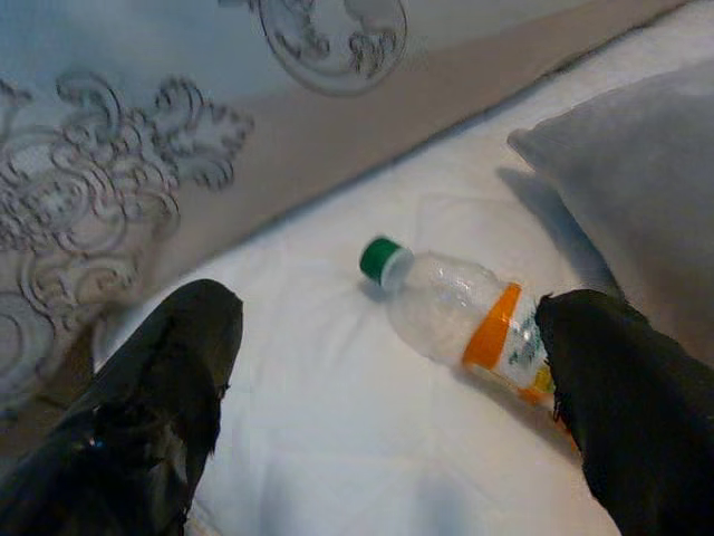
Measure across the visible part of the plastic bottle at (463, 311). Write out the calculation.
Actual size ≈ 6.8 cm
Edges: (441, 363), (483, 267)
Size in the image = √((483 − 441)² + (363 − 267)²) = 105 px
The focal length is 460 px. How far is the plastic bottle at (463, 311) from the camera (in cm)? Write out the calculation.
Depth = focal length × actual size ÷ size in the image = 460 × 6.8 ÷ 105 = 29.8 cm
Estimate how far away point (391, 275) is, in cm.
29.3
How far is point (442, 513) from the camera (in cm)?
24.5
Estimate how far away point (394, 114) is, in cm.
35.9
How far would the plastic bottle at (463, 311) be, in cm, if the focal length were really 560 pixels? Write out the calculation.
Depth = focal length × actual size ÷ size in the image = 560 × 6.8 ÷ 105 = 36.3 cm
